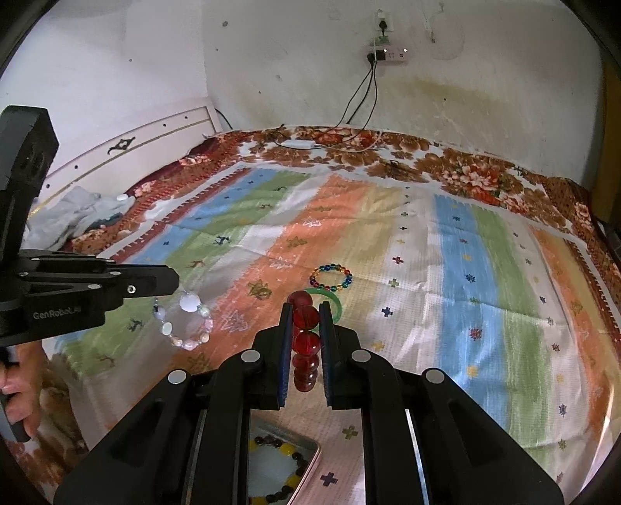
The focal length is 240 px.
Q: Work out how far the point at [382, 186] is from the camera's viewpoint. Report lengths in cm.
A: 64.1
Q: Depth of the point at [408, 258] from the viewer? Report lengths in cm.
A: 39.7
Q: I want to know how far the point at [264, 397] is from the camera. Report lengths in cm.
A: 6.4
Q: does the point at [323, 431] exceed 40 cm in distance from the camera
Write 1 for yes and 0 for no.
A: 0
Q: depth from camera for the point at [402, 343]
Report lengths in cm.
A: 27.4
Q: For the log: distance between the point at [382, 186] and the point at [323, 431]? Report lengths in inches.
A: 24.2
